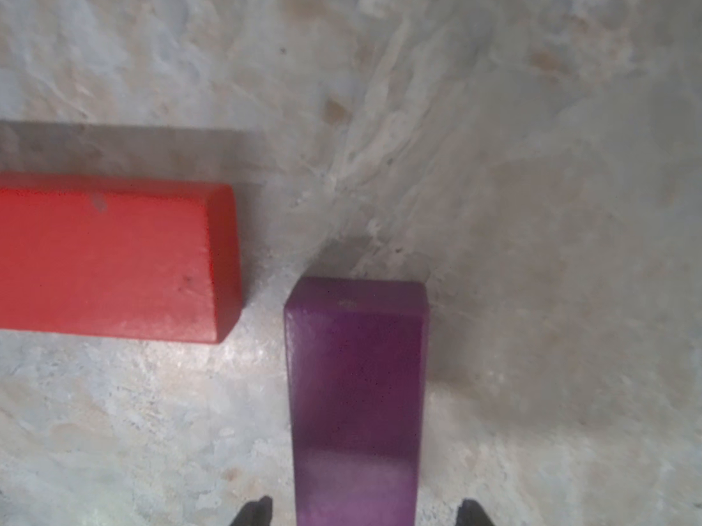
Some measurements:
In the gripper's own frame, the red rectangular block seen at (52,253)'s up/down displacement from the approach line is 2 in up.
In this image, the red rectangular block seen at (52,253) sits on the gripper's left.
